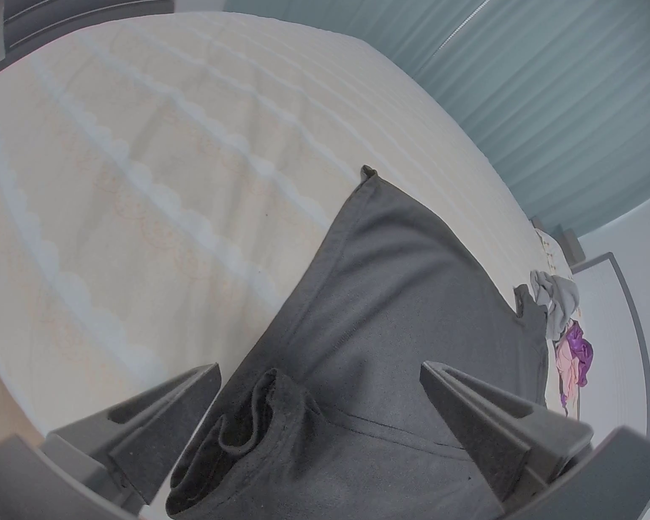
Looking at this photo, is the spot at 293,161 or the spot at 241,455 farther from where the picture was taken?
the spot at 293,161

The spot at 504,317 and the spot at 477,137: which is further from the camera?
the spot at 477,137

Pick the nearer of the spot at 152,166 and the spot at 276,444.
the spot at 276,444

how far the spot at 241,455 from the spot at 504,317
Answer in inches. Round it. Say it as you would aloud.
fifteen inches

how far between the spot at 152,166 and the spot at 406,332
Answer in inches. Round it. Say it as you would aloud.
nine inches

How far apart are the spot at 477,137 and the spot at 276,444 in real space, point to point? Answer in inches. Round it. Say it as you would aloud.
sixty-seven inches

